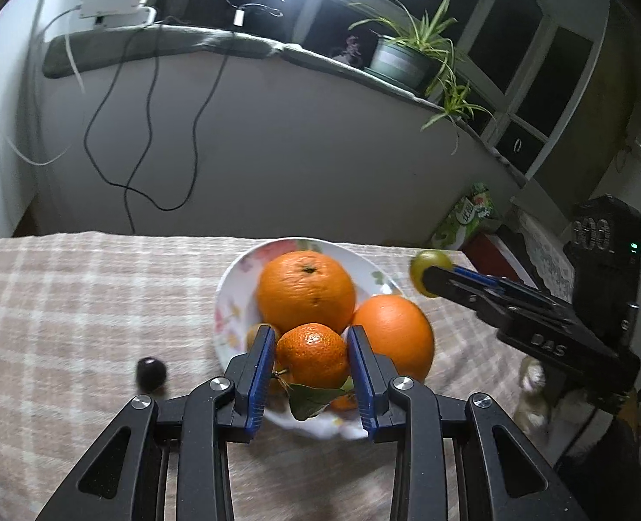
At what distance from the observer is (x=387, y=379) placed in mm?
83

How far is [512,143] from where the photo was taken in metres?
1.64

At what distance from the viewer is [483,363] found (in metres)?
0.28

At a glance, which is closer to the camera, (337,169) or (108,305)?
(108,305)

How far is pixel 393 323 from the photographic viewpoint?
169mm

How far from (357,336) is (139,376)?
0.14m

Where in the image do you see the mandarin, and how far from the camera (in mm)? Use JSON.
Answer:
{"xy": [313, 354], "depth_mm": 110}

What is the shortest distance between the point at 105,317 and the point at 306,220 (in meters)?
0.56

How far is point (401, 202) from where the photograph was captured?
75.8cm

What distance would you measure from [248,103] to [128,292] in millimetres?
382

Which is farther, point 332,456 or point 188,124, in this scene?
point 188,124

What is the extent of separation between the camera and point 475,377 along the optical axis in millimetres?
259

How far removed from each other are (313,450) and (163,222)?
534 mm

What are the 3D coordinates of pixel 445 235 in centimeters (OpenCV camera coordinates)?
(45.7, -9.1, 90.5)

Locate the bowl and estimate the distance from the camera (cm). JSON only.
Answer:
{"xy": [230, 293], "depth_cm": 18.8}

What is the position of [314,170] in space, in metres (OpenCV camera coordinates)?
(-0.012, -0.201, 0.573)

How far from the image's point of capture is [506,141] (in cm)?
163.3

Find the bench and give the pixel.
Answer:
[78,306]

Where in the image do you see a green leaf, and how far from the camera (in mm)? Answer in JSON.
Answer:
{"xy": [312, 402], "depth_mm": 108}

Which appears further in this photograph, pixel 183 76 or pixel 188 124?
pixel 188 124

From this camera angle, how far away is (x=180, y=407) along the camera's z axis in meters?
0.07
